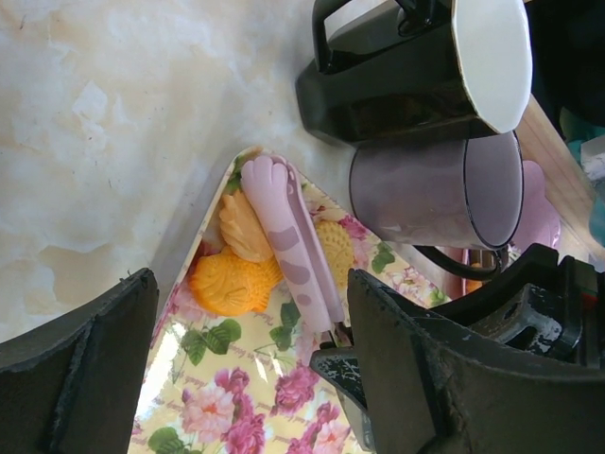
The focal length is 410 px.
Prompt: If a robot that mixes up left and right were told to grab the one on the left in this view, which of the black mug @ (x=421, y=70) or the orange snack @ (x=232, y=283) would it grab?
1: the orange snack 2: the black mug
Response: 2

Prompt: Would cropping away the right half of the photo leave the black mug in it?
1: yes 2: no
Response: 2

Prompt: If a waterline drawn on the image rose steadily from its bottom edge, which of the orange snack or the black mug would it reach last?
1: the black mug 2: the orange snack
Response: 1

